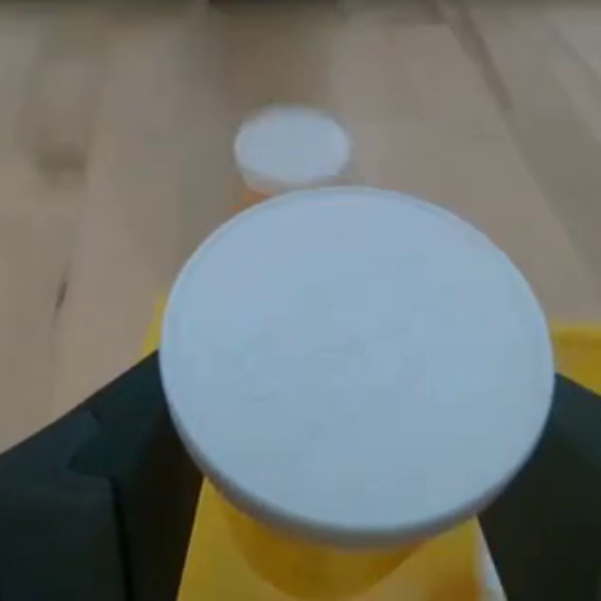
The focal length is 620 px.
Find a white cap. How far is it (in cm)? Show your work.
Location: (356, 354)
Edges: (162, 366), (552, 366)
Apparent span = 552 − 162 = 390 px
True span ≈ 4.4 cm
Distance = focal length × true span ÷ apparent span = 620 × 4.4 ÷ 390 = 7.0 cm
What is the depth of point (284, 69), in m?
0.395
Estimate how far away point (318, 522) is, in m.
0.061
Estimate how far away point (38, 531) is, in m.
0.044
